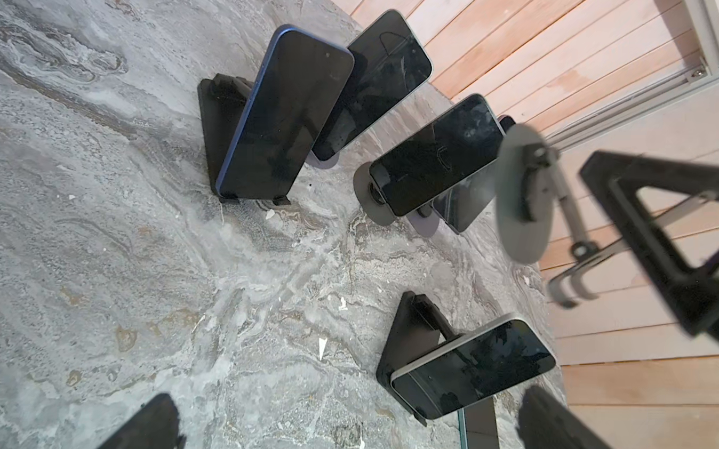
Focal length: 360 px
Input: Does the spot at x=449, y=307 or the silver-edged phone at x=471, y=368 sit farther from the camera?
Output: The spot at x=449, y=307
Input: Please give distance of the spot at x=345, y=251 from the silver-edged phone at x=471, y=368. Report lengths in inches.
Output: 6.7 inches
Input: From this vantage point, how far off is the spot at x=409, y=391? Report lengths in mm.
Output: 376 millimeters
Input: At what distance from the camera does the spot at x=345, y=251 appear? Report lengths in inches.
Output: 16.3 inches
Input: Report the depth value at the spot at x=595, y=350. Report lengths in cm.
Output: 71.5 centimeters
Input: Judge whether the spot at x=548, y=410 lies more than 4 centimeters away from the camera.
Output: Yes
